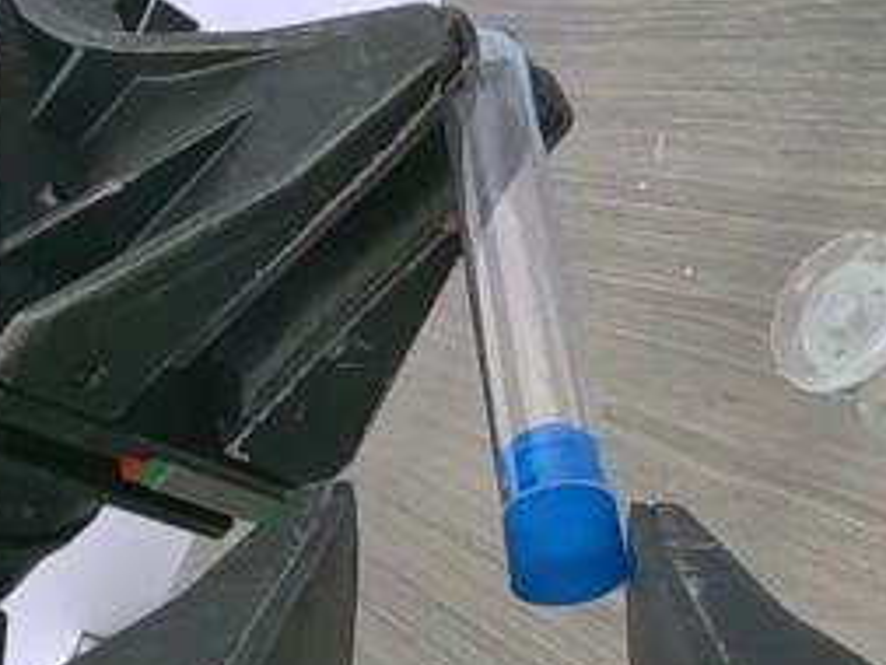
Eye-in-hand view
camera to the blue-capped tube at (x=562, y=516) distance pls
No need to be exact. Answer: 5 inches
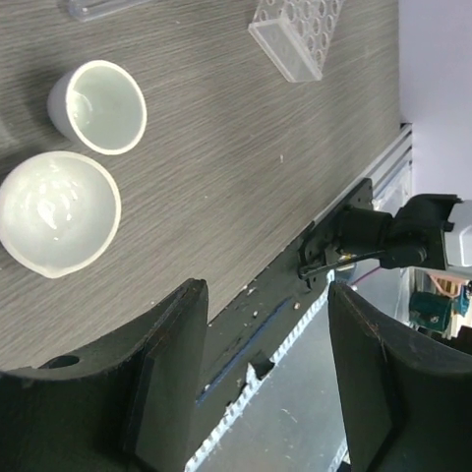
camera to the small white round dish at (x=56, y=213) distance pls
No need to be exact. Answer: 8 inches
